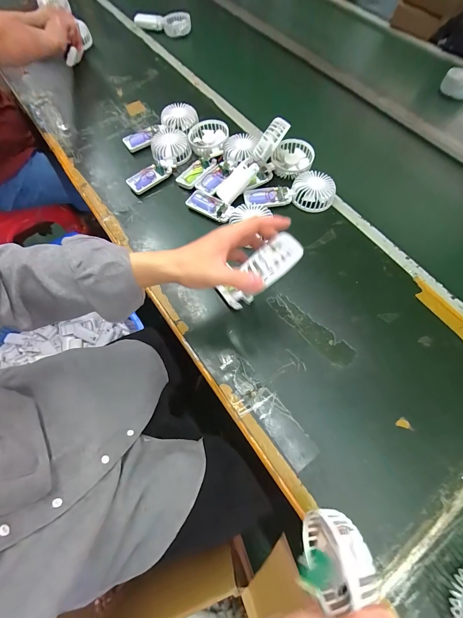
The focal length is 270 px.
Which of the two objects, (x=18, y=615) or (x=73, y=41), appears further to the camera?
(x=73, y=41)

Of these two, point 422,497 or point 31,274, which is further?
point 422,497

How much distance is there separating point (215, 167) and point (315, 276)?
12.57 inches

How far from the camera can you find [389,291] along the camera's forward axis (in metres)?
0.475

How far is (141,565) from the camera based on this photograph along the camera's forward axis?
0.389 metres

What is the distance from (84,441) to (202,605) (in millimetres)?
368

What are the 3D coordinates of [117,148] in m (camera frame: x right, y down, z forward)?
(-0.267, -0.373, 0.626)

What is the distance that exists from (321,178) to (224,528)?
67.9 cm

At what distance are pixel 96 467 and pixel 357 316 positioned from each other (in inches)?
18.50

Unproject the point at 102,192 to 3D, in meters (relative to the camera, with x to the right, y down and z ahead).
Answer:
(-0.286, -0.259, 0.594)

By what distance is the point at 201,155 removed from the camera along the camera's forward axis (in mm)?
594

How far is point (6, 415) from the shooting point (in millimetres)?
314

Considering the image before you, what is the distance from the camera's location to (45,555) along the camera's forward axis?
28.0cm

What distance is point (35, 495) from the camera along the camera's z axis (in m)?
0.317

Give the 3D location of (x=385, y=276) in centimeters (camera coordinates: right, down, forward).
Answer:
(28.1, -6.0, 48.8)

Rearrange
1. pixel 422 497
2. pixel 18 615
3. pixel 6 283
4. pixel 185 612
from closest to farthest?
1. pixel 18 615
2. pixel 6 283
3. pixel 422 497
4. pixel 185 612

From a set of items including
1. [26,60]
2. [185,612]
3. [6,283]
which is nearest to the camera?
[6,283]

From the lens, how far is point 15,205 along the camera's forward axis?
2.651 ft

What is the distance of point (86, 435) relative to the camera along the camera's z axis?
39.3cm

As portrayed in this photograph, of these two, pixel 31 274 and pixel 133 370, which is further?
pixel 133 370

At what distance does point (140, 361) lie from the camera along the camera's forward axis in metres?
0.554

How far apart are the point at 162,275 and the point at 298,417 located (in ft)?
0.929

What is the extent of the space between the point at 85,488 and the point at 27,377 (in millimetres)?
198
